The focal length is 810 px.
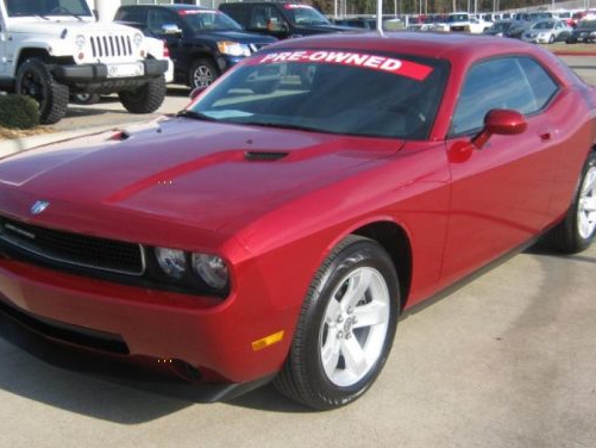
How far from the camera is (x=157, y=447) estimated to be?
319cm

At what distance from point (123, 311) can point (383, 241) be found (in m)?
1.29

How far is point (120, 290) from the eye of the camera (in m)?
3.01

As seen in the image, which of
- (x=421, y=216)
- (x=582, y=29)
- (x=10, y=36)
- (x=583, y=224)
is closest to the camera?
(x=421, y=216)

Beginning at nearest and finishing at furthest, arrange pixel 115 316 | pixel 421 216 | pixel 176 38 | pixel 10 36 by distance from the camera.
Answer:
1. pixel 115 316
2. pixel 421 216
3. pixel 10 36
4. pixel 176 38

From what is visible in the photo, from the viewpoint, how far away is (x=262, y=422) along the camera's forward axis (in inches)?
133

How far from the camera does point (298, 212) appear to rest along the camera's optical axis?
3.09m

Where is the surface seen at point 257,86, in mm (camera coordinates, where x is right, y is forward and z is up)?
(-231, 4658, 785)

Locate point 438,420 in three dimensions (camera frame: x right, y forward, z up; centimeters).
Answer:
(59, 343, -82)

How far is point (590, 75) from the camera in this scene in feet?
76.3

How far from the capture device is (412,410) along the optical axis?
3501 mm

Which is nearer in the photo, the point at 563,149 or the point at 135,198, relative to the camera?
the point at 135,198

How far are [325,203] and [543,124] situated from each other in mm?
2231

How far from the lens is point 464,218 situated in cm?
405

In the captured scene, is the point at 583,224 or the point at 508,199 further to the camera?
the point at 583,224

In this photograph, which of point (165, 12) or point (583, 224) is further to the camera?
point (165, 12)

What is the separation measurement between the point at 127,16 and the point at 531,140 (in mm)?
13384

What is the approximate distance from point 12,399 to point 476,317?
2.50m

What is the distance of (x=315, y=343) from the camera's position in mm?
3192

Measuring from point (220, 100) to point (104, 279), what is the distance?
77.6 inches

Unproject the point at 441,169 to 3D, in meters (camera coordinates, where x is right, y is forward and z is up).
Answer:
(0.68, 3.87, 0.26)

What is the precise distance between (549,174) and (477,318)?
1006mm

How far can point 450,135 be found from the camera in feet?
13.4
